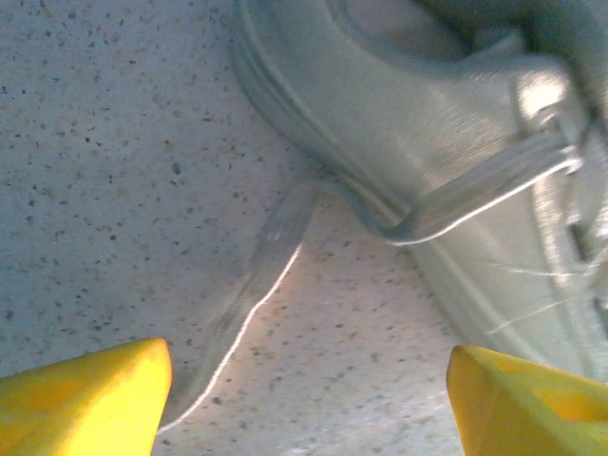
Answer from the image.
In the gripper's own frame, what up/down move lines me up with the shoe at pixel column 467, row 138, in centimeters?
up: 4.8
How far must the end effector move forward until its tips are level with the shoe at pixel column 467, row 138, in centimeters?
3.9
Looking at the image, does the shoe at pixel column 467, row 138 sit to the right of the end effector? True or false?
True.
